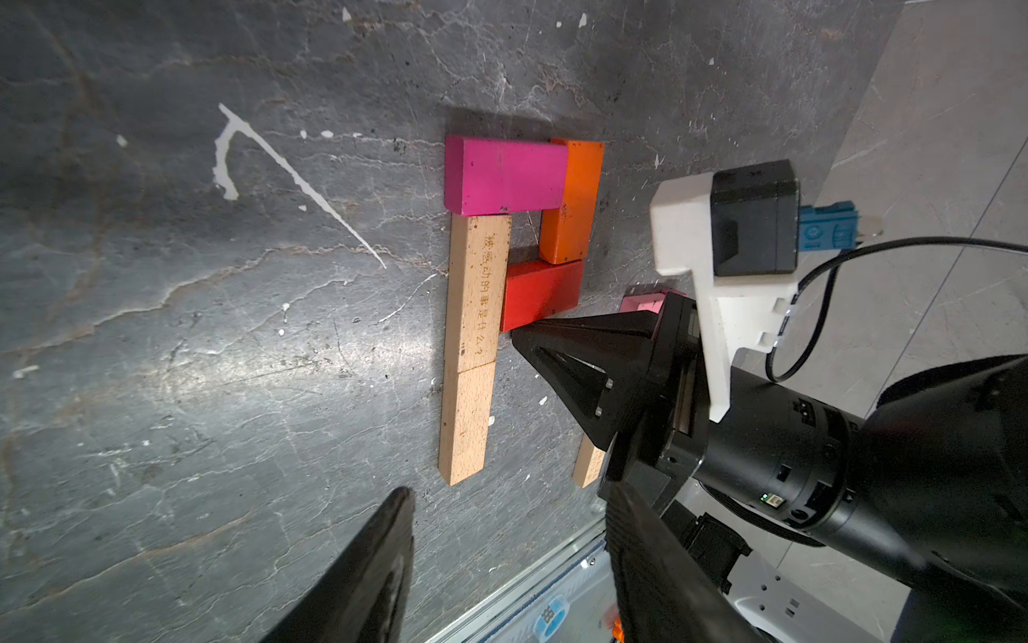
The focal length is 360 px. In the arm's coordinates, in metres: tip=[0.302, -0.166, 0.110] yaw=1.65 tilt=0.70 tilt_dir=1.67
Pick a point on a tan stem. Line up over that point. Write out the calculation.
Tan stem: pixel (475, 295)
Spot straight below the gripper: (373, 349)
Gap right in the image ≈ 0.047 m
Gap up in the image ≈ 0.017 m
Image right, in the arm's axes = (cos(yaw), sin(yaw)) = (cos(1.65), sin(1.65)) = (-0.079, 0.997)
Image up, in the arm's axes = (-sin(yaw), cos(yaw)) = (-0.997, -0.079)
Move = gap right × image right + gap up × image up = 0.047 × (-0.079, 0.997) + 0.017 × (-0.997, -0.079) = (-0.021, 0.046) m
Target = tip + move = (0.302, -0.166) + (-0.021, 0.046) = (0.281, -0.120) m
Distance to move = √((-0.021)² + 0.046²) = 0.051 m
Lined up before the move (within 0.02 m)? 0.051 ≥ 0.02, so no
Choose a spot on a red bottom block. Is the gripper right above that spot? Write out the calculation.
Red bottom block: pixel (542, 295)
Spot straight below the gripper: (373, 349)
Gap right in the image ≈ 0.091 m
Gap up in the image ≈ 0.005 m
Image right, in the arm's axes = (cos(yaw), sin(yaw)) = (cos(1.65), sin(1.65)) = (-0.079, 0.997)
Image up, in the arm's axes = (-sin(yaw), cos(yaw)) = (-0.997, -0.079)
Move = gap right × image right + gap up × image up = 0.091 × (-0.079, 0.997) + 0.005 × (-0.997, -0.079) = (-0.012, 0.090) m
Target = tip + move = (0.302, -0.166) + (-0.012, 0.090) = (0.290, -0.076) m
Distance to move = √((-0.012)² + 0.090²) = 0.091 m
Lined up (within 0.02 m)? 0.091 ≥ 0.02, so no
